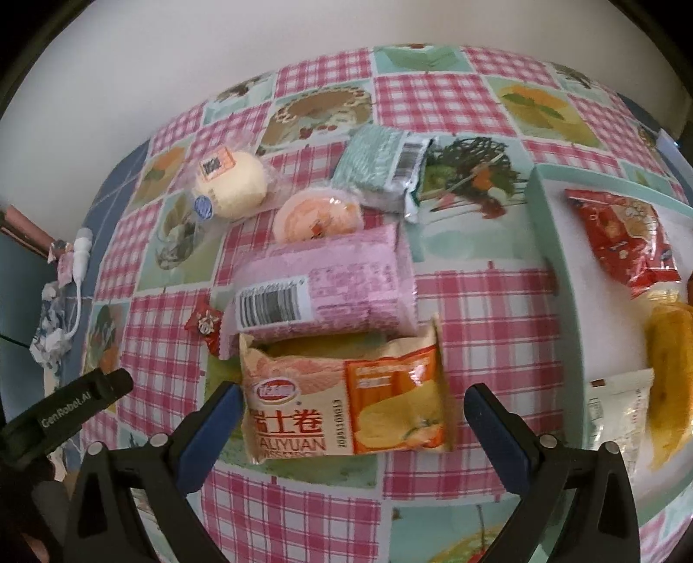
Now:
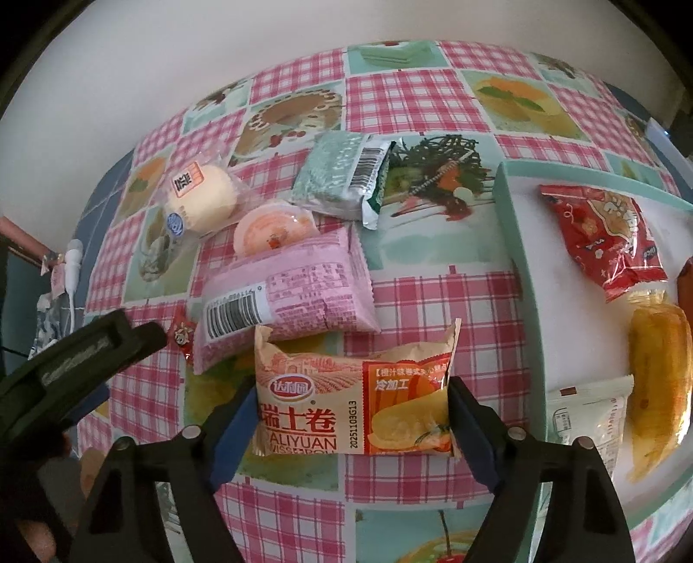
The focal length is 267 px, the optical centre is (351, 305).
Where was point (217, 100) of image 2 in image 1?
[240, 93]
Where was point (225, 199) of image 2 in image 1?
[256, 186]
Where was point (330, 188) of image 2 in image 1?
[373, 179]
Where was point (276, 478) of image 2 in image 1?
[308, 477]
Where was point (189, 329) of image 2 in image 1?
[214, 318]
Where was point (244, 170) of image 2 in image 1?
[274, 160]
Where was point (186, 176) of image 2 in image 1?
[216, 160]
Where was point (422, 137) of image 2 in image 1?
[455, 137]
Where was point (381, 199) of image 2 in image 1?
[420, 194]
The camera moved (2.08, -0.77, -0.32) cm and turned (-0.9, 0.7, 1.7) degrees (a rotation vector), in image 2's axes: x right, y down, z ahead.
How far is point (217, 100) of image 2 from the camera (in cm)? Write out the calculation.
Same point in image 1: (240, 93)
Lens distortion: too large to triangulate
Estimated depth: about 25.5 cm
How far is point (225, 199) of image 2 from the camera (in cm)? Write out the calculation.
Same point in image 1: (256, 186)
Lens distortion: too large to triangulate
Estimated depth: about 16.5 cm
